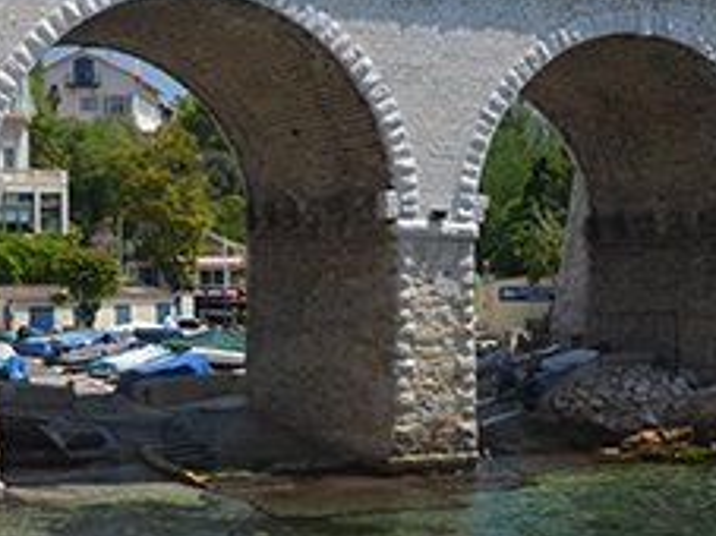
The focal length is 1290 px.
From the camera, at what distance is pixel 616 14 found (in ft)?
95.9

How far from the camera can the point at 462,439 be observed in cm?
2791

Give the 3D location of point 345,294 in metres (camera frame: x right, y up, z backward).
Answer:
(-0.30, -0.62, -29.18)

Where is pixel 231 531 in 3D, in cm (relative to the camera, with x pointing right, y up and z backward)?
(-216, -453, -2186)

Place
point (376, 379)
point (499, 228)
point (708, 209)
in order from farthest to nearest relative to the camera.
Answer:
point (499, 228) > point (708, 209) > point (376, 379)

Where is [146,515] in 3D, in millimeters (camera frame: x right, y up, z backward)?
(-3812, -4475, -22875)

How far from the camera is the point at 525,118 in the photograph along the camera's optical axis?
81512 mm

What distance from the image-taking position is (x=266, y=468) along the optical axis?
1083 inches

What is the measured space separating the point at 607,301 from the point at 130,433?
1529 centimetres

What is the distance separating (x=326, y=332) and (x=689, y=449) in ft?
29.9

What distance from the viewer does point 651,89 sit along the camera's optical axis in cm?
3361

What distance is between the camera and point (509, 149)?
2891 inches

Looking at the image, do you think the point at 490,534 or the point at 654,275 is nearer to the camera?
the point at 490,534

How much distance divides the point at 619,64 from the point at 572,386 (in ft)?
28.1

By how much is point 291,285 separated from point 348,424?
14.0 ft

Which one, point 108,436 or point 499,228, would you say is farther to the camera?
point 499,228

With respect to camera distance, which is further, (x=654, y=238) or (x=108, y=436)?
(x=654, y=238)

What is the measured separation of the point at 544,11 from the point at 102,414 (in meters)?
15.6

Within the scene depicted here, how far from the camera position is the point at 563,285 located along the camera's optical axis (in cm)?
4526

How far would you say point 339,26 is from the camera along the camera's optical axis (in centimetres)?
2599

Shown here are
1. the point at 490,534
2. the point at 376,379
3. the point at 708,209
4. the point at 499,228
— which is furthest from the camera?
the point at 499,228

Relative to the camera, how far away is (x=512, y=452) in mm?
31524

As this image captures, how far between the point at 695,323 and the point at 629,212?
3.93 meters
